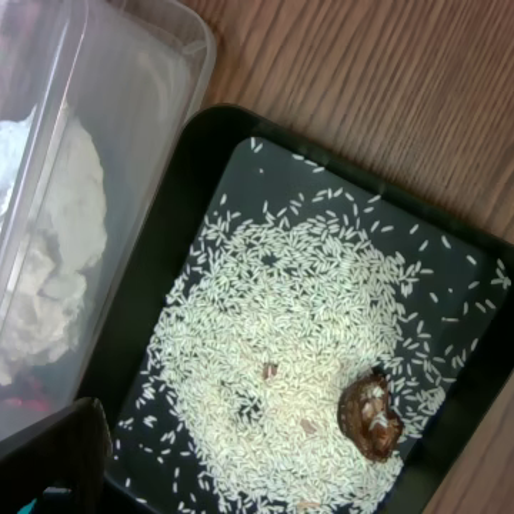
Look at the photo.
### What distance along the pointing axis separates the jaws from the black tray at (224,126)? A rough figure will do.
approx. 0.17 meters

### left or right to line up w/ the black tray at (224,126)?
left

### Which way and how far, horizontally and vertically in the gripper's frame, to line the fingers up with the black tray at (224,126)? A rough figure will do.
left: 0.05 meters; up: 0.03 meters

